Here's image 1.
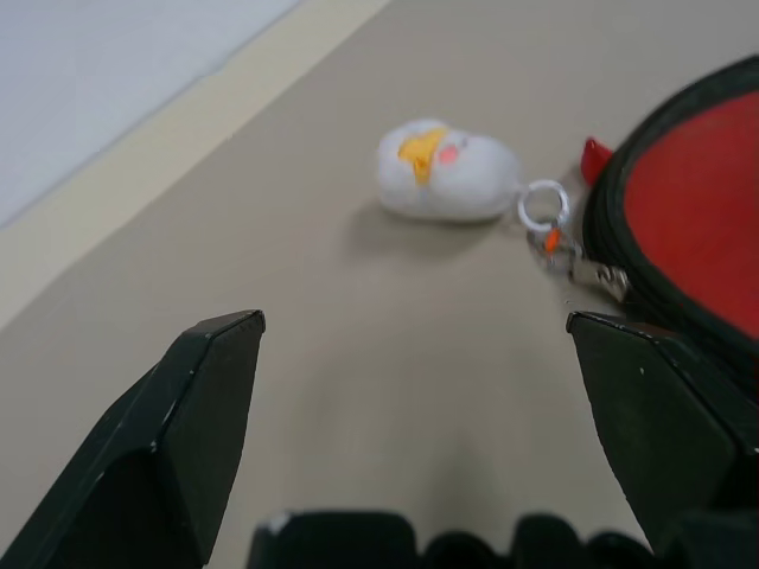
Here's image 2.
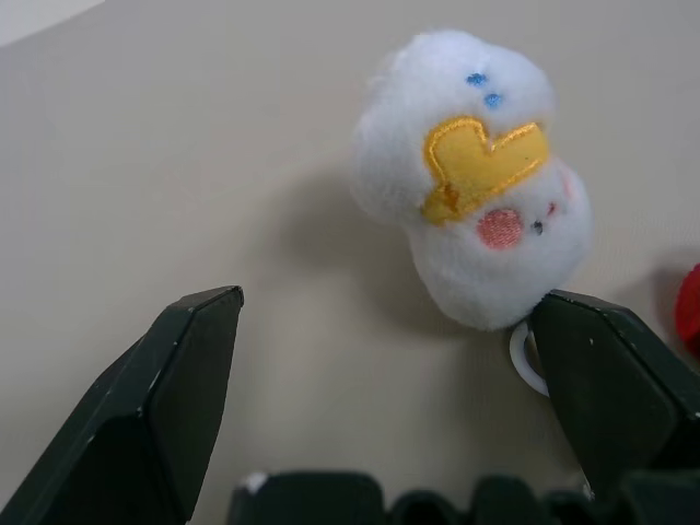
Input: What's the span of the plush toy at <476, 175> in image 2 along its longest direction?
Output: 2.4 inches
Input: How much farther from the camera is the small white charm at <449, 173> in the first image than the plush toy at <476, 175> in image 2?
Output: 4.0 inches
